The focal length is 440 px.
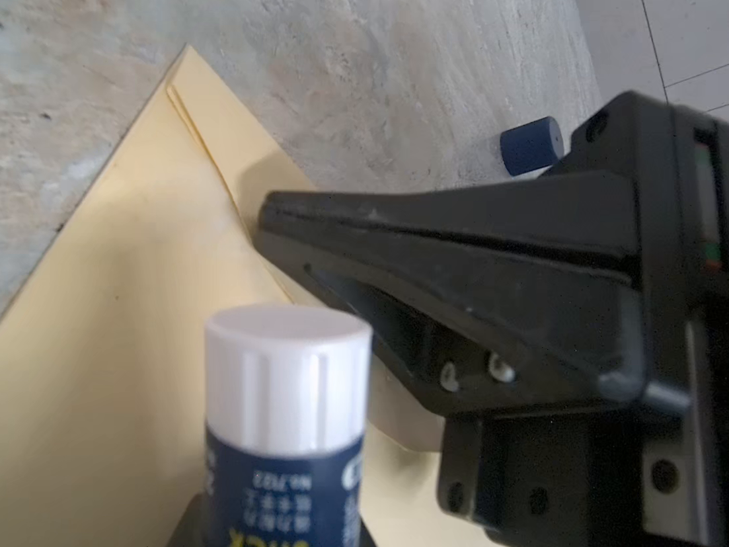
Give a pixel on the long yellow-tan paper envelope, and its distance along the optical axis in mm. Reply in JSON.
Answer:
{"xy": [73, 391], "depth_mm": 74}

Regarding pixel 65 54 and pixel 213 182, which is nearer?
pixel 65 54

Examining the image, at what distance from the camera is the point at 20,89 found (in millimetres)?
73

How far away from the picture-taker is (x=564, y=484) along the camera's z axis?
11.7cm

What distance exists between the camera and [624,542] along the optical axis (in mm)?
107

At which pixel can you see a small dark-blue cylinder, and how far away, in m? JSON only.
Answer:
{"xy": [531, 144], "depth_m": 0.276}

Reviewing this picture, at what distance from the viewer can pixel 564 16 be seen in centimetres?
47.3

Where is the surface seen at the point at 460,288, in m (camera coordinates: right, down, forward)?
(0.018, 0.003, 0.097)

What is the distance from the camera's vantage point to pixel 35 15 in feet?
0.253

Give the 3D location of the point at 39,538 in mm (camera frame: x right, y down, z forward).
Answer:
(-56, 43, 67)

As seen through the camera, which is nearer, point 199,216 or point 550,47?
point 199,216

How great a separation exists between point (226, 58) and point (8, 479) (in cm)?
10.7

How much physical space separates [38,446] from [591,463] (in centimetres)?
11.6

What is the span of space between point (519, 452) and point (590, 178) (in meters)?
0.066

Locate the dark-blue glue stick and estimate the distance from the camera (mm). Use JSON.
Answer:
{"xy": [283, 460], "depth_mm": 58}

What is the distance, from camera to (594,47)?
595 millimetres

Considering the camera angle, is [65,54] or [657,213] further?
[657,213]

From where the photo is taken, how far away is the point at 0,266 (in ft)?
0.220

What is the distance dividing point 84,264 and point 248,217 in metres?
0.046

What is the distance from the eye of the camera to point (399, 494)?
0.497 feet
